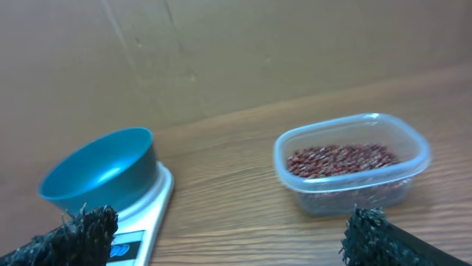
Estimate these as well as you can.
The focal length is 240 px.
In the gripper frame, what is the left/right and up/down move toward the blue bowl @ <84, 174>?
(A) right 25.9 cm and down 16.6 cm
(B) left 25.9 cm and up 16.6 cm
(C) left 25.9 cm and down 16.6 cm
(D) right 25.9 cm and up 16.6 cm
C

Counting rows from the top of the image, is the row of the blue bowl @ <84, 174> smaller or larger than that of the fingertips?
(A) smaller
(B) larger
A

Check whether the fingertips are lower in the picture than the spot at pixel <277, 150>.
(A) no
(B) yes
B

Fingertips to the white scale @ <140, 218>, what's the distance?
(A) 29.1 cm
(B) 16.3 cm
A

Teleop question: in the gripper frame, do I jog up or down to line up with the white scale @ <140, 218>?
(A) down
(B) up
A

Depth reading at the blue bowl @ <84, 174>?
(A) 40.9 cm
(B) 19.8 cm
A

